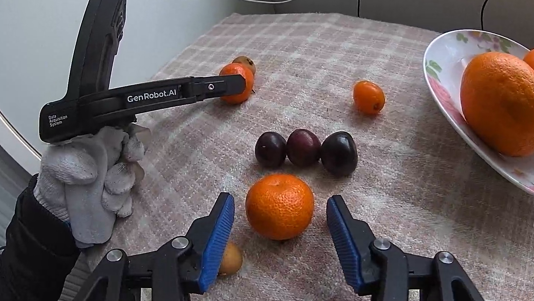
If I drew a straight line from the large orange located at column 279, row 202 to the flowered plate located at column 462, row 46, how long would it be (centimeters)? 21.1 centimeters
Would you mind estimating how wide the large orange located at column 279, row 202 is (centimeters)? 3.6 centimeters
Tell me the distance between the camera and the small brown fruit located at column 231, row 261. Measure in centimeters. 11.0 centimeters
